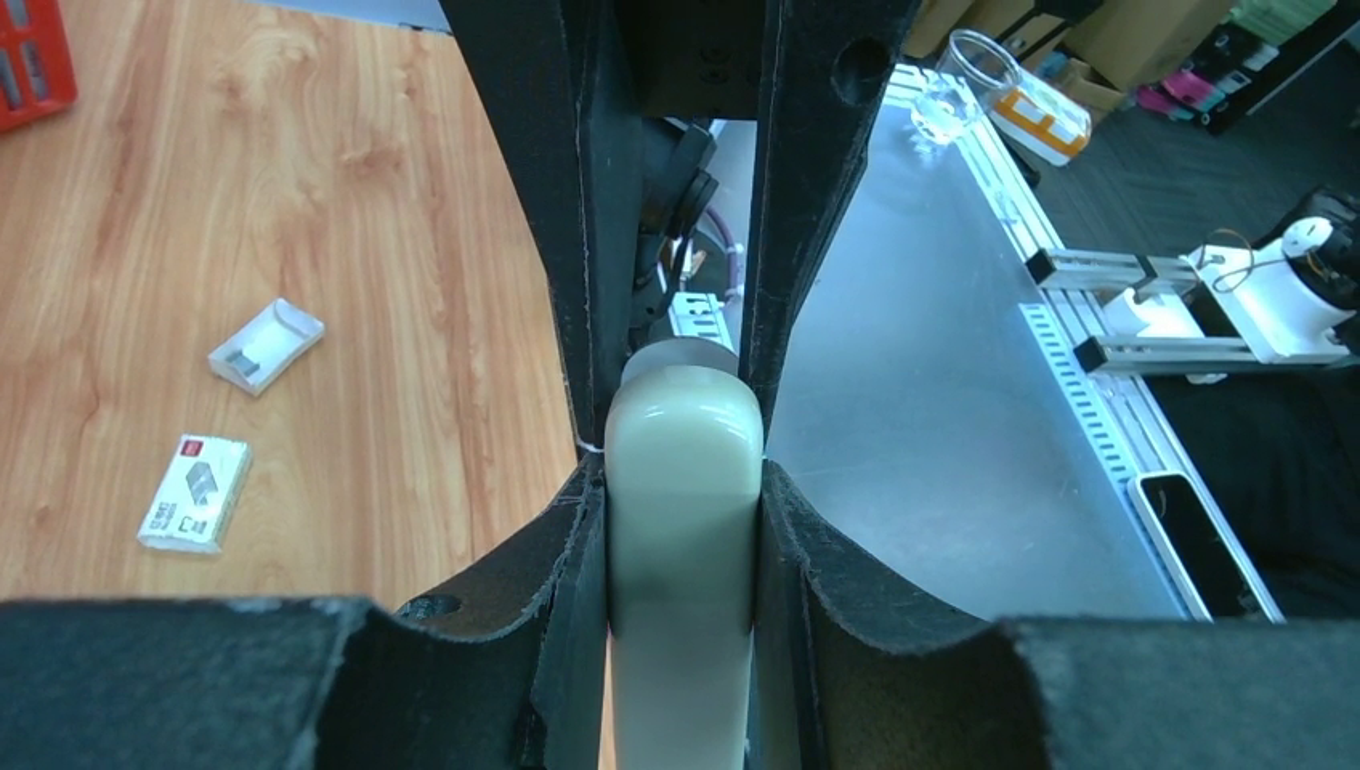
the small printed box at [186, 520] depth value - 32.7 centimetres.
